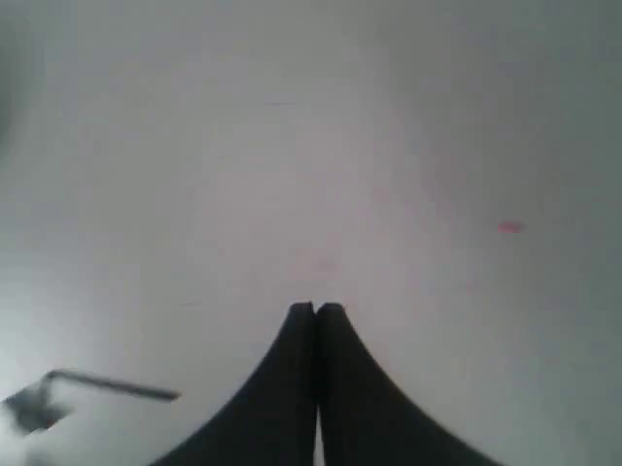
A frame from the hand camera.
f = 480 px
The 3D distance between the surface at (527,150) and the surface at (555,226) comes to 3.2 centimetres.
The 3D distance between the surface at (181,342) and the surface at (118,144) comes to 11.7 centimetres.
The 3D distance between the surface at (72,70) and the surface at (223,431) comes to 28.4 centimetres.
By my estimate, the surface at (555,226) is 18.8 centimetres from the camera.
